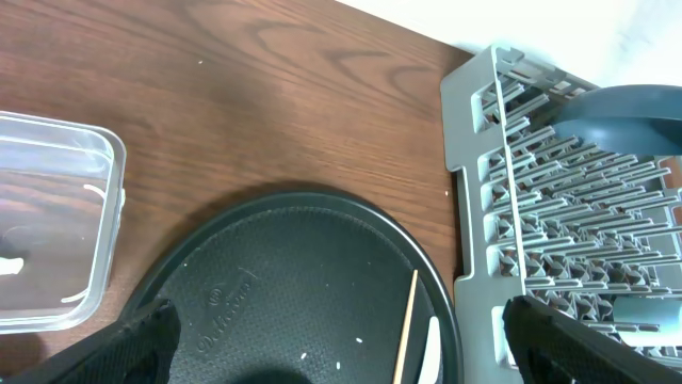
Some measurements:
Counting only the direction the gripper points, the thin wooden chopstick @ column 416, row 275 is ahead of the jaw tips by 267 millimeters.
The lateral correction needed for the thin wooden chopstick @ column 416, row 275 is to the right.
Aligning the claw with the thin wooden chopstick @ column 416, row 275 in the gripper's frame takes 89 millimeters right and 207 millimeters down.
